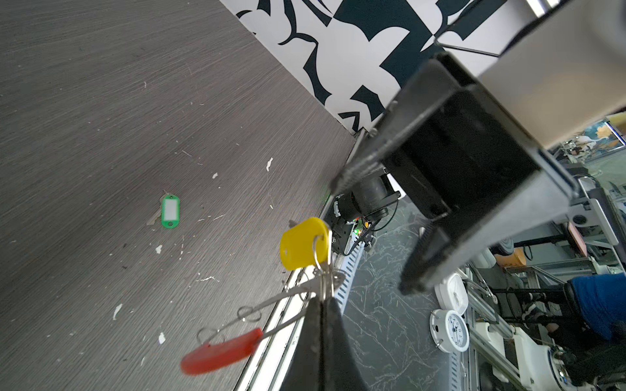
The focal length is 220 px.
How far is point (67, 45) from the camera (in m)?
0.341
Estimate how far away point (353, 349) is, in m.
0.408
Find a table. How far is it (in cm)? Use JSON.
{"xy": [101, 101], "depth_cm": 33.8}
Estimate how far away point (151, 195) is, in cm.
32.8
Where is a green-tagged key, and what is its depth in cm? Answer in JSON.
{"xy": [170, 211], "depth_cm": 33.0}
